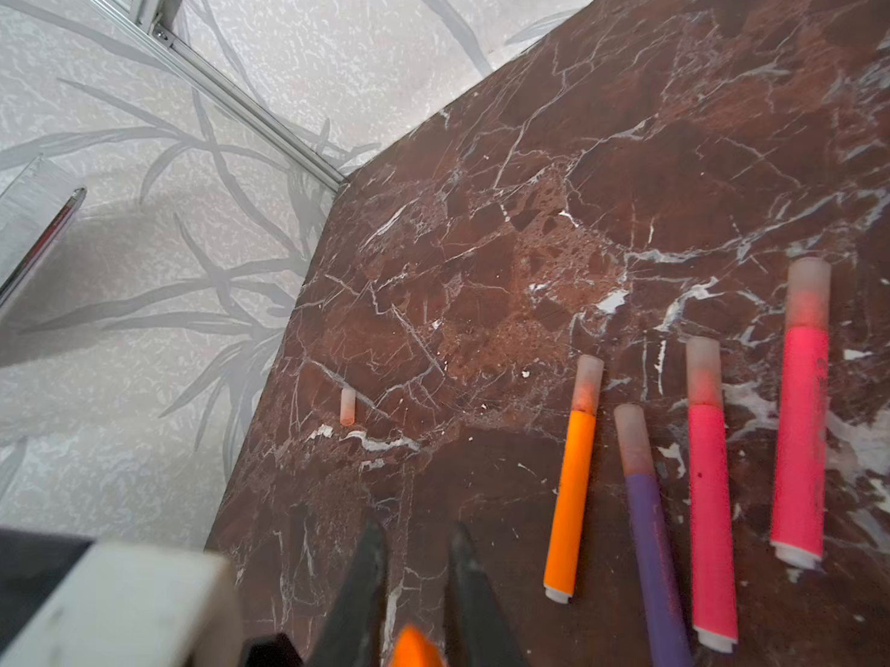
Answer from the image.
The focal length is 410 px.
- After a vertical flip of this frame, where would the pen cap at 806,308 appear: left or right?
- Right
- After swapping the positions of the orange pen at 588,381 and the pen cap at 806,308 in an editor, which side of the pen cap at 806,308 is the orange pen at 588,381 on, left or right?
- Right
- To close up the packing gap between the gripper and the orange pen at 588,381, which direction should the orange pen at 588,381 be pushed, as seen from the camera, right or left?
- Left
